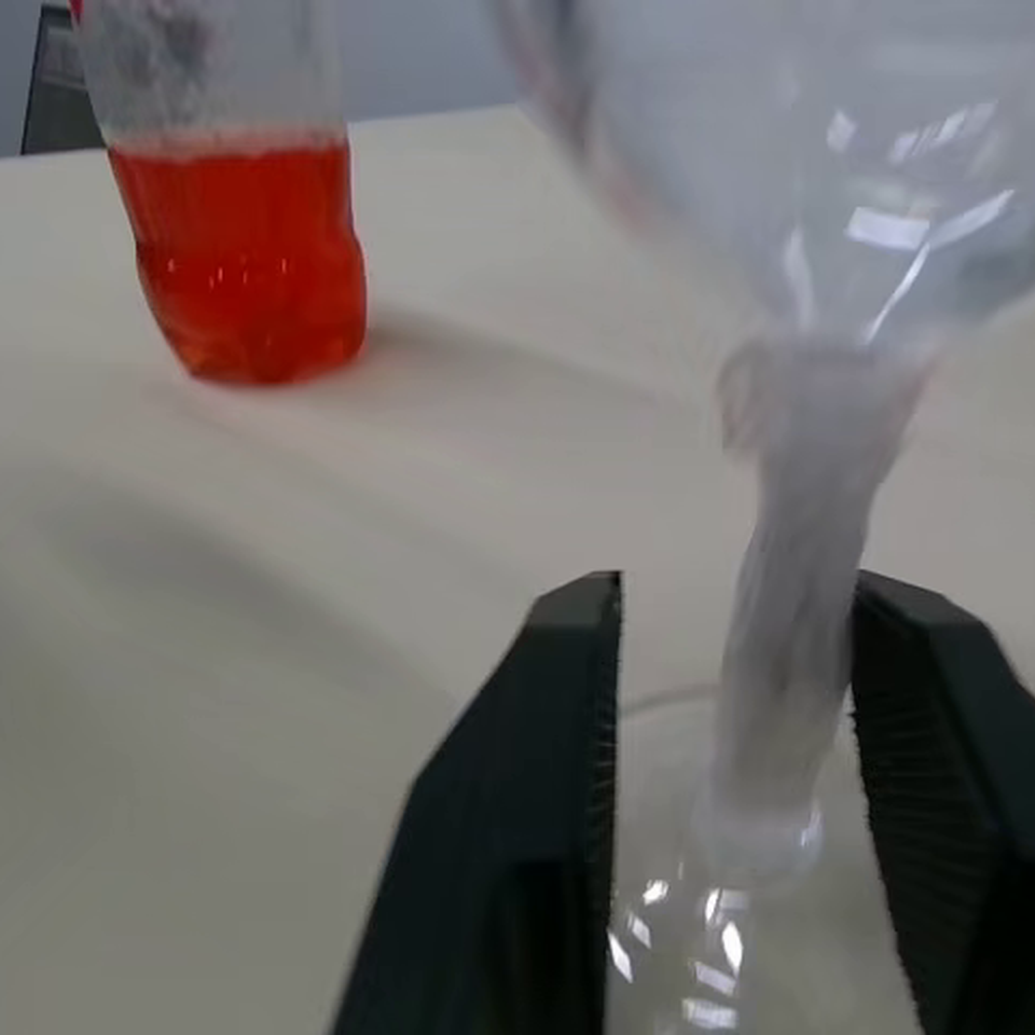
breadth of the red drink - 65 mm
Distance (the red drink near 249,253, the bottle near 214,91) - 43 mm
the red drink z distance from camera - 250 mm
